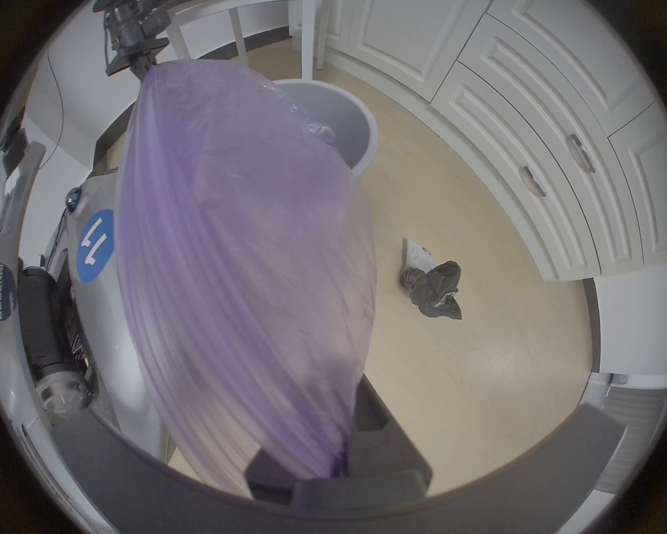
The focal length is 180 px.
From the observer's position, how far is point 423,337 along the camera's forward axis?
389 millimetres

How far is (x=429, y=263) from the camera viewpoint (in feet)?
1.12

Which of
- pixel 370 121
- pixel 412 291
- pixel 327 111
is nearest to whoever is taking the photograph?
pixel 370 121

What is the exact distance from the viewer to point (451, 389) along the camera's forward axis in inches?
14.69

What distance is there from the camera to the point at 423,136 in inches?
19.10

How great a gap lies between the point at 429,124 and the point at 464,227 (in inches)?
15.41

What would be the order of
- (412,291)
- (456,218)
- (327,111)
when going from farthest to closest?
(456,218) → (412,291) → (327,111)

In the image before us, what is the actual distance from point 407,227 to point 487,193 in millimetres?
383

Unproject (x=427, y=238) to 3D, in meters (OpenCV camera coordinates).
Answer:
(0.242, -0.073, 0.425)

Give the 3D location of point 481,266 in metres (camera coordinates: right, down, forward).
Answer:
(0.428, -0.004, 0.429)

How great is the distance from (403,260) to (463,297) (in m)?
0.20

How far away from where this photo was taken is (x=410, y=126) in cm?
48.7

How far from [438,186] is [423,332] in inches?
16.03

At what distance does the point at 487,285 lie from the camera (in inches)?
16.62

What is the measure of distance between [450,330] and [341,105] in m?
0.52

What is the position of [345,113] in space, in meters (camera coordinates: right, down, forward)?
(0.018, -0.216, 0.207)

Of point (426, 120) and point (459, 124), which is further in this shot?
point (426, 120)

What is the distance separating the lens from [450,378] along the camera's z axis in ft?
1.24

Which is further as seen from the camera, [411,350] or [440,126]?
[440,126]

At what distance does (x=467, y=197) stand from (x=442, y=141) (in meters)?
0.23

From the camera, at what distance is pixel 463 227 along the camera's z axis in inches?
17.37

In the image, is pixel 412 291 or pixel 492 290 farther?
pixel 492 290

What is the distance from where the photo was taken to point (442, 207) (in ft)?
1.46
